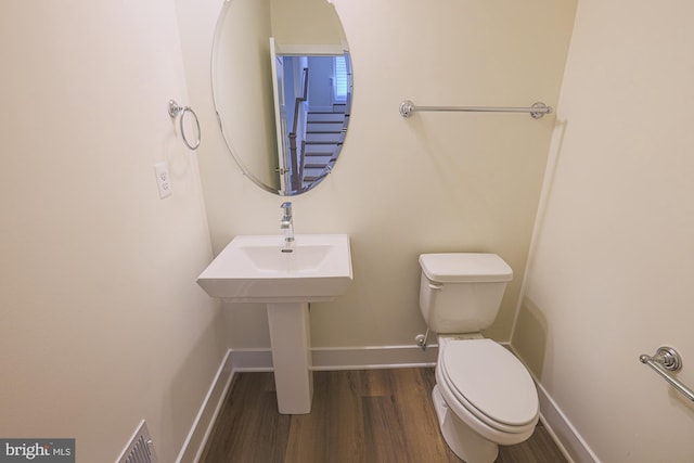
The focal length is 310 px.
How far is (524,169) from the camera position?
146 centimetres

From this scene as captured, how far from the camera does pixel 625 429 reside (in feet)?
3.54

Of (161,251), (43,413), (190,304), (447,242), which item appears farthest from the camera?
(447,242)

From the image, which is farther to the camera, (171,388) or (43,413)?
(171,388)

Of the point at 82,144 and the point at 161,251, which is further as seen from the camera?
the point at 161,251

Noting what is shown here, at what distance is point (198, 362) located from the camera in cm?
141

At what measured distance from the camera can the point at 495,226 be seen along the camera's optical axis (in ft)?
5.08

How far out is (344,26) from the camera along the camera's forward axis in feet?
4.12

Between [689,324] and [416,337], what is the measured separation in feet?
3.57

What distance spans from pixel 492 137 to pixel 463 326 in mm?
893

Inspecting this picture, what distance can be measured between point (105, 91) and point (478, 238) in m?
1.56

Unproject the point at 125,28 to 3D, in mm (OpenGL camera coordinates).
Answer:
(-667, 610, -944)

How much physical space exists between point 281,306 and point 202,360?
487 mm

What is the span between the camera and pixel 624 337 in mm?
1082

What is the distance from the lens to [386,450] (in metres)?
1.37

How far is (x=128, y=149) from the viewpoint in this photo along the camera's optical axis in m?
0.95

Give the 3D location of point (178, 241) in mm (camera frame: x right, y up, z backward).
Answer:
(-666, -39, -1240)

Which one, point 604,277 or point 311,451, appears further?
point 311,451

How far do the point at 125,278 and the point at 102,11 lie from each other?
0.74 meters

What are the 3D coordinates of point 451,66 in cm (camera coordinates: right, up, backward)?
(44, 69, -131)

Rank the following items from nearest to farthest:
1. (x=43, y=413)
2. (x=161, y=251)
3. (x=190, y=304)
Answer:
(x=43, y=413), (x=161, y=251), (x=190, y=304)

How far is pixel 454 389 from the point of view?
1.16 m

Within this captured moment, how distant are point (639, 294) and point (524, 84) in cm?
91
